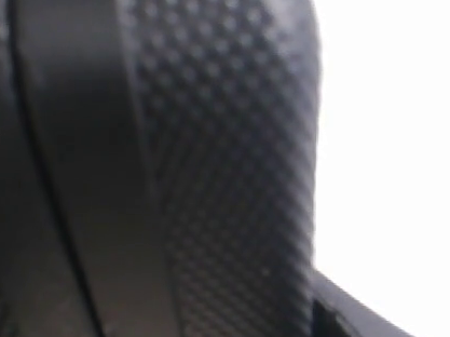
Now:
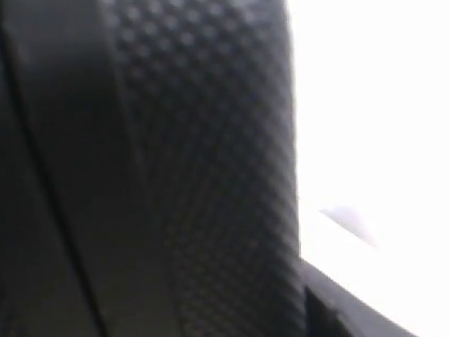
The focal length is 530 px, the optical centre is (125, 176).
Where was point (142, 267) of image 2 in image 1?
moved
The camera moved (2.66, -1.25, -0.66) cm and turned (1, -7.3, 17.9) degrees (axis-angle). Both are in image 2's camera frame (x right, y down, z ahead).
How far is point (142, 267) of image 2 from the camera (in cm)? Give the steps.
Match in image 1: it moved, so can't triangulate
Depth ≈ 6.8 cm
